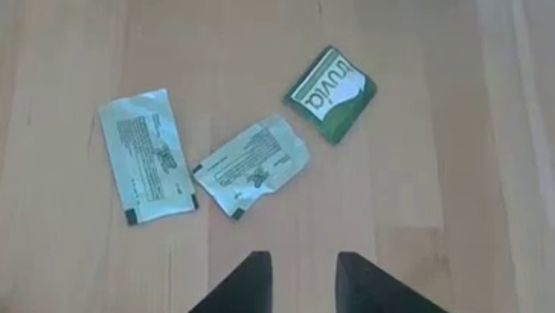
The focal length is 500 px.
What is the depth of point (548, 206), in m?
0.318
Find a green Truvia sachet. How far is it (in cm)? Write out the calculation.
Pixel: (331, 92)
Edge pixels: (306, 72), (356, 117)
Size in pixels = √((356 - 306)² + (117 - 72)²) = 67 px
Real size ≈ 3.8 cm
Depth = focal length × real size / size in pixels = 500 × 3.8 / 67 = 28.4 cm
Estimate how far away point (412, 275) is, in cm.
27.1
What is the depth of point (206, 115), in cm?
25.6
